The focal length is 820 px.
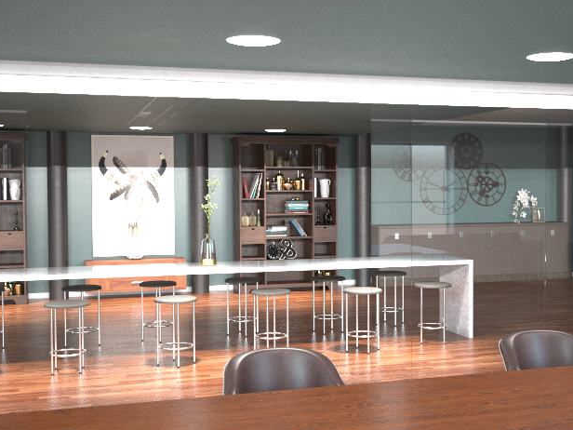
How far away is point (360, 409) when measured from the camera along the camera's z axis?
240cm

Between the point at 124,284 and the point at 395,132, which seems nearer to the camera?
the point at 395,132

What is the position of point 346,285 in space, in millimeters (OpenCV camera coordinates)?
(824, 962, 11265)

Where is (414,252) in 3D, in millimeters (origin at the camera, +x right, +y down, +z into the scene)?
(824, 243, 5266)

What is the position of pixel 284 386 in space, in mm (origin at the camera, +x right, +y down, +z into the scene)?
(-7, 623, 3004)

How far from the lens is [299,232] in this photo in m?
10.7

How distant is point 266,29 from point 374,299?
7.28 ft

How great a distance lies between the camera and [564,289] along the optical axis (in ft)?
18.2

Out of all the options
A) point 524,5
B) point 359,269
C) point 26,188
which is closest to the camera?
point 524,5

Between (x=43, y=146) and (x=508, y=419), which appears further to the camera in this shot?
(x=43, y=146)

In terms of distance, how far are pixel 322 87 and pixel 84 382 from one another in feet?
8.69

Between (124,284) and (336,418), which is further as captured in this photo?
(124,284)

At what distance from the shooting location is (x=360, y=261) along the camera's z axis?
284 inches

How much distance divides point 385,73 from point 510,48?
3.50 feet

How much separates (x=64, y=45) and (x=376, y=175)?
208 cm

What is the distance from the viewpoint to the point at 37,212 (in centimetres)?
1030

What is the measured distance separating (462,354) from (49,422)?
140 inches

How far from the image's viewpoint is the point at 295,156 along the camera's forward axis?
1080 centimetres

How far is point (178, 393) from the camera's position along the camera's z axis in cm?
549

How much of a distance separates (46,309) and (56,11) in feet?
21.8

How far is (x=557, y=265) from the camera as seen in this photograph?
554 cm

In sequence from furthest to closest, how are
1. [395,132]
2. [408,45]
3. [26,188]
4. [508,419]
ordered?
1. [395,132]
2. [26,188]
3. [408,45]
4. [508,419]

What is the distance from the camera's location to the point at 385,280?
523 cm
